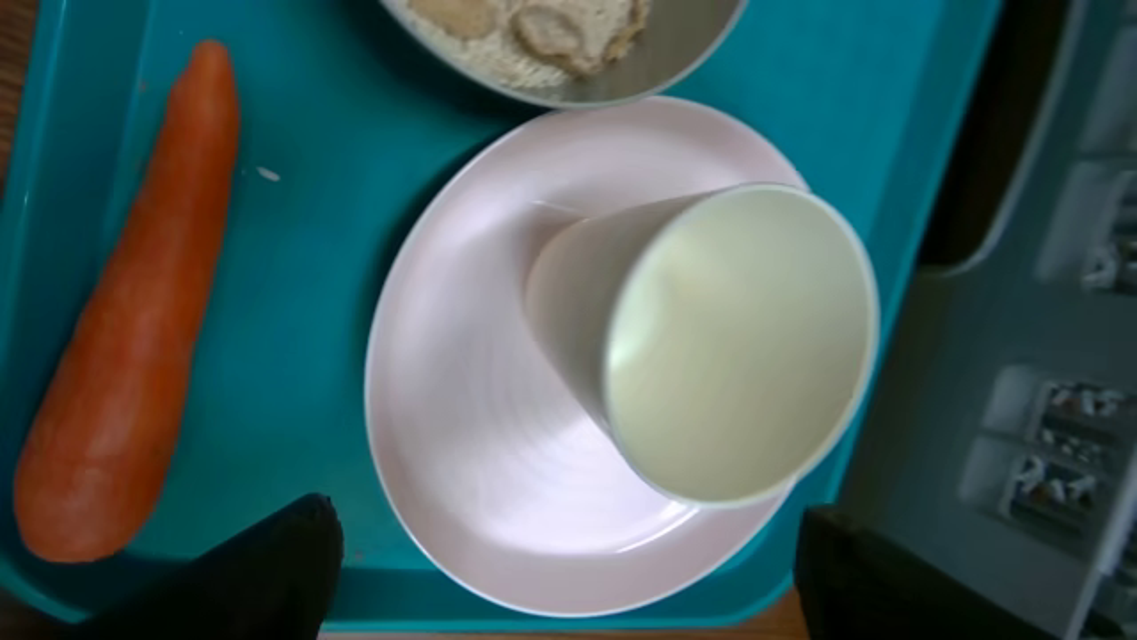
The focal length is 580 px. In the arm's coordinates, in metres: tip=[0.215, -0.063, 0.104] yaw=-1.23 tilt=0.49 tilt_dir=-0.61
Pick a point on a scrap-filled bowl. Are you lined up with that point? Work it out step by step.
Scrap-filled bowl: at (468, 29)
Spot straight below the gripper: (438, 367)
Error right in the image ≈ 0.010 m
Error up in the image ≈ 0.105 m
Image right, in the arm's axes = (cos(yaw), sin(yaw)) = (cos(-1.23), sin(-1.23)) = (0.334, -0.942)
Image up, in the arm's axes = (-sin(yaw), cos(yaw)) = (0.942, 0.334)
Move = error right × image right + error up × image up = 0.010 × (0.334, -0.942) + 0.105 × (0.942, 0.334) = (0.102, 0.026) m
Target = tip + move = (0.215, -0.063) + (0.102, 0.026) = (0.317, -0.037) m
Distance to move = √(0.102² + 0.026²) = 0.105 m
Lined up (within 0.02 m)? 0.105 ≥ 0.02, so no
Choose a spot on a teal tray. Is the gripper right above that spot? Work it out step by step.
Teal tray: at (842, 73)
Spot straight below the gripper: (438, 367)
Error right in the image ≈ 0.168 m
Error up in the image ≈ 0.110 m
Image right, in the arm's axes = (cos(yaw), sin(yaw)) = (cos(-1.23), sin(-1.23)) = (0.334, -0.942)
Image up, in the arm's axes = (-sin(yaw), cos(yaw)) = (0.942, 0.334)
Move = error right × image right + error up × image up = 0.168 × (0.334, -0.942) + 0.110 × (0.942, 0.334) = (0.160, -0.122) m
Target = tip + move = (0.215, -0.063) + (0.160, -0.122) = (0.375, -0.185) m
Distance to move = √(0.160² + (-0.122)²) = 0.201 m
Lined up (within 0.02 m)? 0.201 ≥ 0.02, so no
